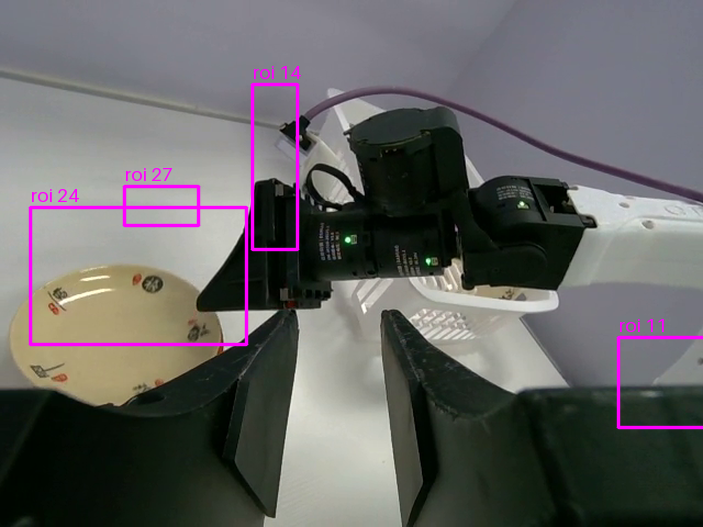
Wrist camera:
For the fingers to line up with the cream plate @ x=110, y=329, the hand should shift 0.214 m to the left.
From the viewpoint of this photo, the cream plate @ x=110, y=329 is 0.384 m away.
